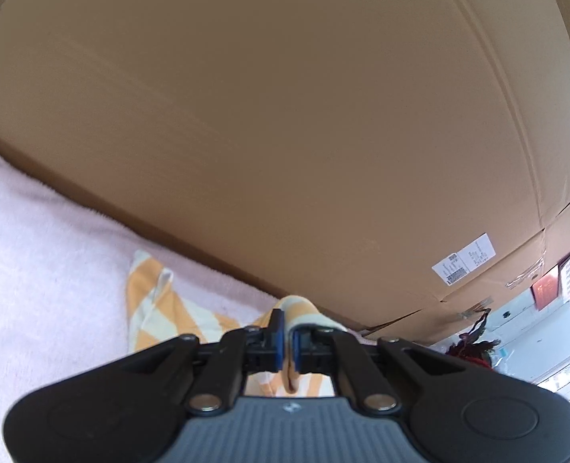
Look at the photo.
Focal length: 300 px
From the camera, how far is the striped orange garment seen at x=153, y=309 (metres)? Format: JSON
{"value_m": 0.248}

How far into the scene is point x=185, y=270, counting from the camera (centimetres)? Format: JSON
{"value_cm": 31.6}

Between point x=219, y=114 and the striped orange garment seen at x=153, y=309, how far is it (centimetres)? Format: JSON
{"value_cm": 17.8}

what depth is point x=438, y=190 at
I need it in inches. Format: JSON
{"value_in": 10.3}

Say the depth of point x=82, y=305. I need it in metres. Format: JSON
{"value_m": 0.210}

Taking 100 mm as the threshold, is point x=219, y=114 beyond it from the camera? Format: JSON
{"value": true}

